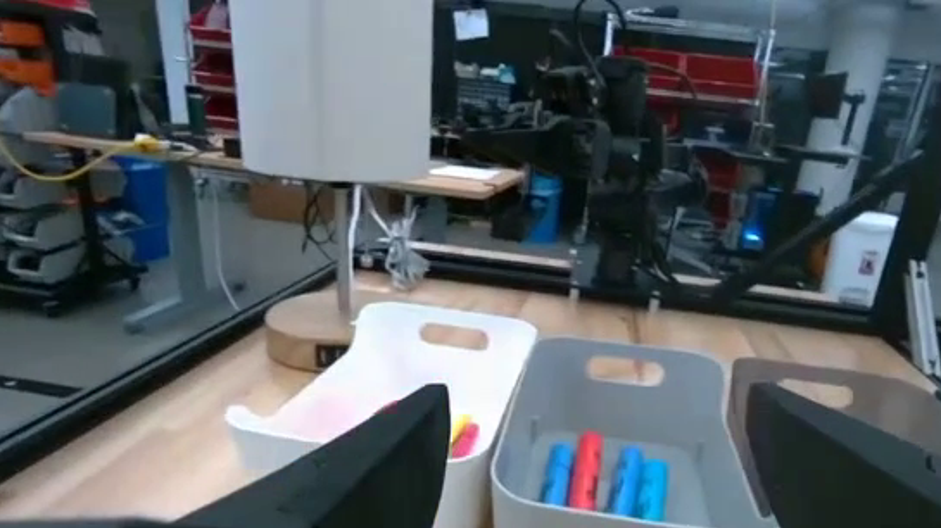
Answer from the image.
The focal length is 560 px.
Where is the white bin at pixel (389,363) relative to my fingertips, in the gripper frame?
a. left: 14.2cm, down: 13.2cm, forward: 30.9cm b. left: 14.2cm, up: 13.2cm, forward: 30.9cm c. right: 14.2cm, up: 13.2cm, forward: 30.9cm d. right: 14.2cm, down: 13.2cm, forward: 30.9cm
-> a
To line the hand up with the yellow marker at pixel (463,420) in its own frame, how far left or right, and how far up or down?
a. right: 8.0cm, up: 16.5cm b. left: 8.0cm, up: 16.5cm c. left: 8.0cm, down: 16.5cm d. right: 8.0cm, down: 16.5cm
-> c
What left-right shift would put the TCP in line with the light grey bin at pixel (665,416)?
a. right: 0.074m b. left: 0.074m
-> a
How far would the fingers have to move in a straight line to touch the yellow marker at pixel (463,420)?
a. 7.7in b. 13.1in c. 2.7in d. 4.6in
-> b
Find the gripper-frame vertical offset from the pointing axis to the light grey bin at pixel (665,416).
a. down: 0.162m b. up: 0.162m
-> a
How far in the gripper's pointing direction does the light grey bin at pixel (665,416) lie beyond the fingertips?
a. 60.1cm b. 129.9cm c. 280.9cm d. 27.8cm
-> d
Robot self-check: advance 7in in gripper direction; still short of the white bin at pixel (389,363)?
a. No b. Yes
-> b
